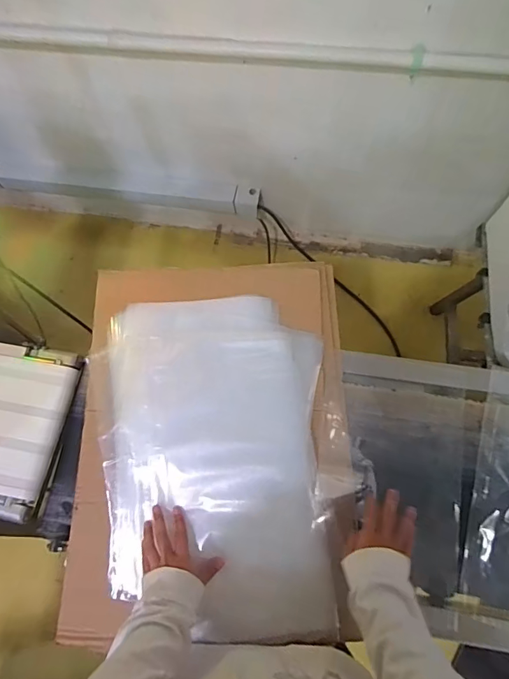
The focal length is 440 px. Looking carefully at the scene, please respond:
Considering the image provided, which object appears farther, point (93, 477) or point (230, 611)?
point (93, 477)

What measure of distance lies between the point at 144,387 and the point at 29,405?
21.8 cm

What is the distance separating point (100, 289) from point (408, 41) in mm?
829

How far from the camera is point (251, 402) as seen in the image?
2.306ft

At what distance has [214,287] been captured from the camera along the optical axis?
773 mm

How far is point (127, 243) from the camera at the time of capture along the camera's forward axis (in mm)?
1671

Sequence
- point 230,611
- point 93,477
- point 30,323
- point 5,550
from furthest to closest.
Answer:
point 5,550
point 30,323
point 93,477
point 230,611

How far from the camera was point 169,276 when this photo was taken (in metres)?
0.755

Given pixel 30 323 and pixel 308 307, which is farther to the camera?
pixel 30 323

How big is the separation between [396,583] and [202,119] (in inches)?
48.85

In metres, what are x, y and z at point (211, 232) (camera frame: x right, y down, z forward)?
(-0.168, -0.414, 1.688)

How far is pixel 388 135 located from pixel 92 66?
839mm

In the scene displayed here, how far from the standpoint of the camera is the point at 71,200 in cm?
175.6

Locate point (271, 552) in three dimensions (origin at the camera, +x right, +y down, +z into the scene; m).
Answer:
(0.025, 0.313, 0.638)

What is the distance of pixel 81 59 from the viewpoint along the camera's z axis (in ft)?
3.723

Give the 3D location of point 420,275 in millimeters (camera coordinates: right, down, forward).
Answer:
(596, -231, 1561)

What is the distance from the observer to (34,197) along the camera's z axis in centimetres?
167.3

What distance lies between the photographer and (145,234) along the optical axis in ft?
5.542

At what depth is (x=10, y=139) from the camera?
143.9cm

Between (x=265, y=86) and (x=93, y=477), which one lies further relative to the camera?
(x=265, y=86)

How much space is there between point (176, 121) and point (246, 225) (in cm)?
45.8

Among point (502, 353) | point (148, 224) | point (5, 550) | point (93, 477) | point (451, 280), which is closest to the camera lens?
point (93, 477)

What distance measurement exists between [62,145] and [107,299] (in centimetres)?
91.6
